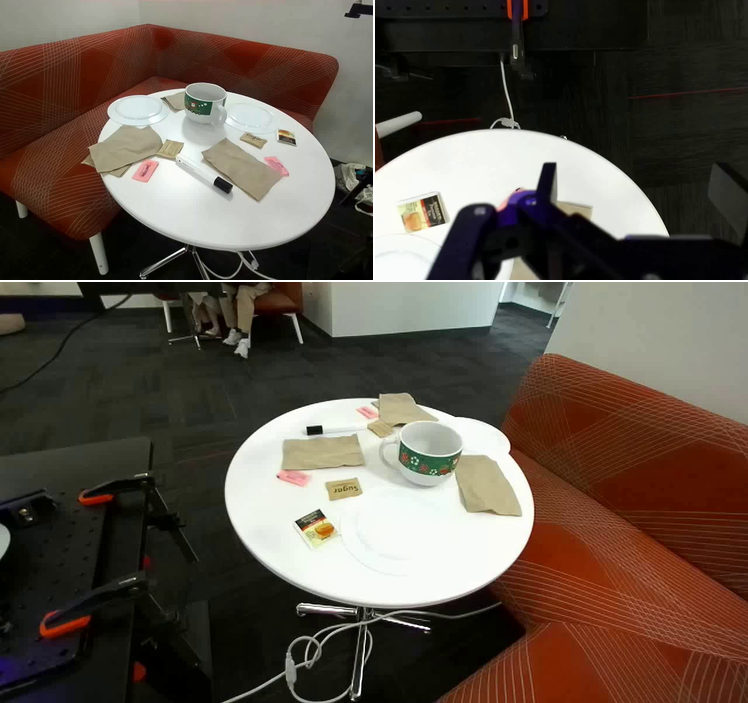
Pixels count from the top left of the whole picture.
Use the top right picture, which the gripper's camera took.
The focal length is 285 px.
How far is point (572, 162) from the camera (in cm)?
45.0
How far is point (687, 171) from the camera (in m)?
1.24
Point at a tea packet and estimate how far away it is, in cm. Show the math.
Location: (423, 212)
Opposite edges: (401, 218), (441, 206)
Apparent size = sqrt((441 - 401)^2 + (218 - 206)^2) = 42 px
Real size: about 6.2 cm
Distance = focal length * real size / apparent size = 285 * 6.2 / 42 = 42.1 cm
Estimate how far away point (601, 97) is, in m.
1.16
